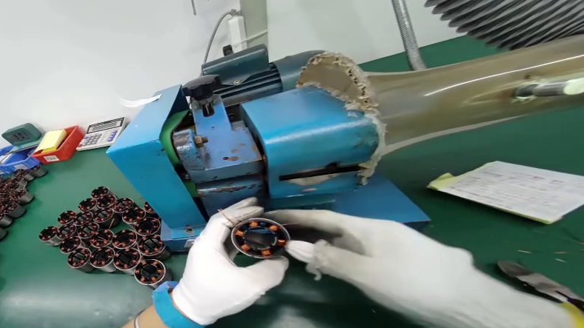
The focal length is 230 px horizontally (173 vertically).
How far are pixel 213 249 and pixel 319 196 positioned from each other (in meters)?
0.173

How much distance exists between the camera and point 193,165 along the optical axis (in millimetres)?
218

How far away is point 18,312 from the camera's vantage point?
0.180 meters

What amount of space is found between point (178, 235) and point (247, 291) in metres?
0.142

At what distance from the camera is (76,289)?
237mm

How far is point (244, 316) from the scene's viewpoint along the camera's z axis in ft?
1.105

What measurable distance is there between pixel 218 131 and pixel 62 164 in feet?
2.172

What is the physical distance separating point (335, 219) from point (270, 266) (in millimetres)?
72

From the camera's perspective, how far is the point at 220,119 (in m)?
0.301

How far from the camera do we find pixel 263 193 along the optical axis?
0.280m

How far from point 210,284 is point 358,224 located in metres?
0.129

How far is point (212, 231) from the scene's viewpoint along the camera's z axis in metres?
0.207

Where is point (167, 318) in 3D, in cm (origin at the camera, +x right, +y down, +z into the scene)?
(-8.5, 17.9, 17.0)

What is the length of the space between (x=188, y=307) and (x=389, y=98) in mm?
287

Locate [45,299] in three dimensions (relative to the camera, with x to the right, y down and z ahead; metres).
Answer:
(-0.336, 0.283, 0.210)

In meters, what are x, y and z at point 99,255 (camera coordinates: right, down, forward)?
(-0.248, 0.177, 0.260)

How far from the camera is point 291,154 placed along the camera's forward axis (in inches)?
9.36

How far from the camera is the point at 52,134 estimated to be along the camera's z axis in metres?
0.587
